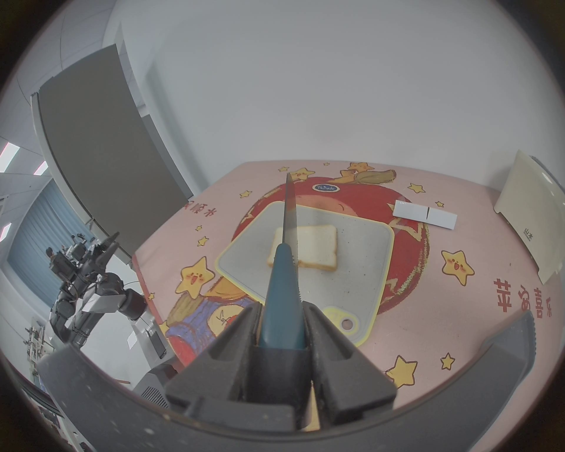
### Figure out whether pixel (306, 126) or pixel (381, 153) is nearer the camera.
pixel (381, 153)

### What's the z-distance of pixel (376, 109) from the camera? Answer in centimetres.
29.1

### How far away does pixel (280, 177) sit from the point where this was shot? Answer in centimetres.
45.8

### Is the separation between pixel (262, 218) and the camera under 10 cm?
No

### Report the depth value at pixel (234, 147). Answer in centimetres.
64.5

